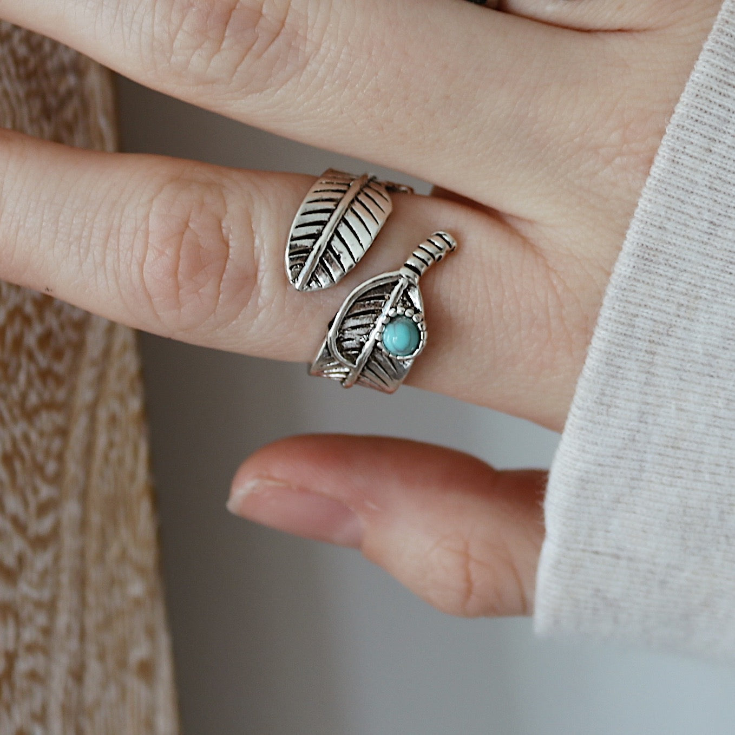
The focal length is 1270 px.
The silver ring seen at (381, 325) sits 5.5 in from the camera.
